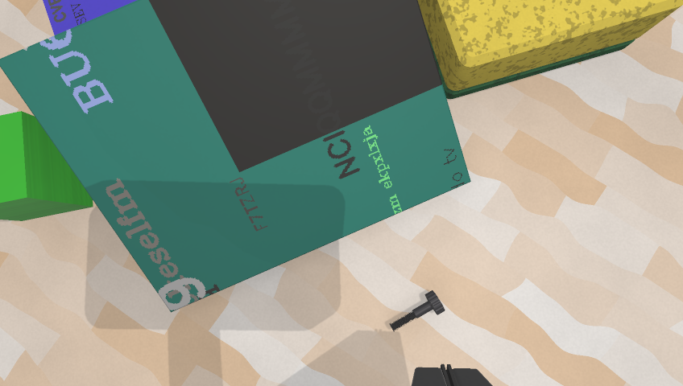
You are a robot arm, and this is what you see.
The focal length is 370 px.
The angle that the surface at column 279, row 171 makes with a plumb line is 62°.
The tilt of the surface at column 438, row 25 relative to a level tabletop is 90°.
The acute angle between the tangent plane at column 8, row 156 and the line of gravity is 90°.
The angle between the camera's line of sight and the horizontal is 81°.
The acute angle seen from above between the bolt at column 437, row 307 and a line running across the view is 30°.
